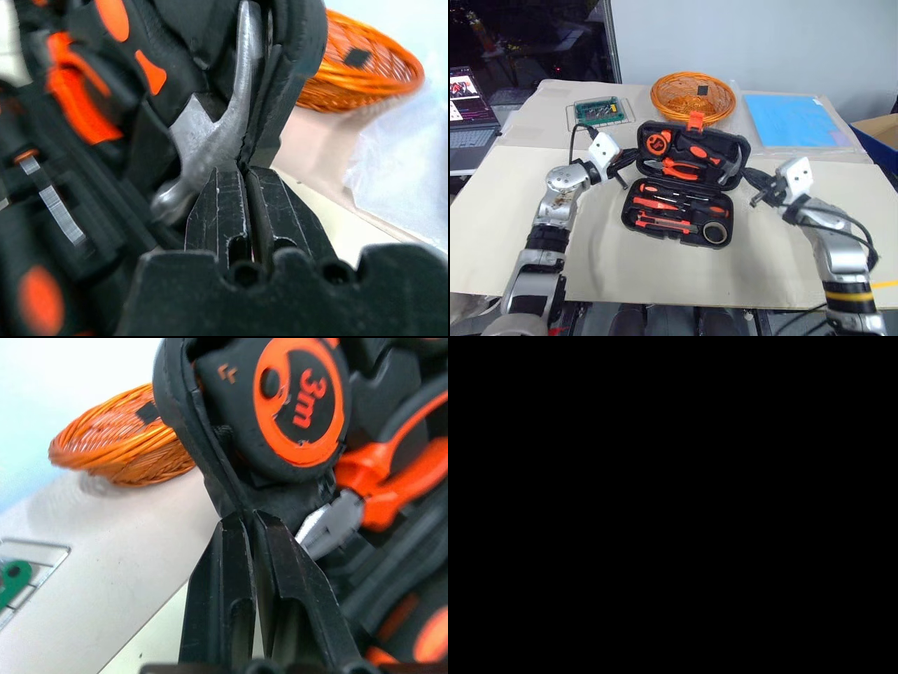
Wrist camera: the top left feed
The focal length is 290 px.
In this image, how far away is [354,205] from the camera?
24.4 cm

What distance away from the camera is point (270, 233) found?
2.64 inches

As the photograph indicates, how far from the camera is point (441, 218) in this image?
0.251 meters

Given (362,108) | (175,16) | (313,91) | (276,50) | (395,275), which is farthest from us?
(362,108)

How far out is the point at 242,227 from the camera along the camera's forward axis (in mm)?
69

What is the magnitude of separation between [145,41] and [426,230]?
9.97 inches

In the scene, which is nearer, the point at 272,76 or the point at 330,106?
the point at 272,76

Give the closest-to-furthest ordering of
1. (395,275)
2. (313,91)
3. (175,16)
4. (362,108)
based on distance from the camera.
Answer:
(395,275), (175,16), (313,91), (362,108)

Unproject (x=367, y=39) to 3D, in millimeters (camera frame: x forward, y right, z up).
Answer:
(402, 200, 179)

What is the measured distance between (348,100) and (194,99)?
0.872ft

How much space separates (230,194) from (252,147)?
3.0 centimetres

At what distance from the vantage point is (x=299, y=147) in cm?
29.0

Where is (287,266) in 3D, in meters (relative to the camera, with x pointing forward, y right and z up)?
(0.060, 0.013, -0.020)

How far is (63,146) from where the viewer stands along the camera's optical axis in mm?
189

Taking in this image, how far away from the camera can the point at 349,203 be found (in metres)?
0.245

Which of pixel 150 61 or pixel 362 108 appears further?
pixel 362 108

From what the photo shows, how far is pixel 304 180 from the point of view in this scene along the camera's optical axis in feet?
0.842

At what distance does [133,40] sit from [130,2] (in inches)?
0.61

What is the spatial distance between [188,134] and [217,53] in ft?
0.112

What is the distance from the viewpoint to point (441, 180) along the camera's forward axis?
29.0 centimetres

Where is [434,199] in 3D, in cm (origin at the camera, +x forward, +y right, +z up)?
(26.8, 19.4, -2.9)

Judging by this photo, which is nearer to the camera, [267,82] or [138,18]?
[267,82]

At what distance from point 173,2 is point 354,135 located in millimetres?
270
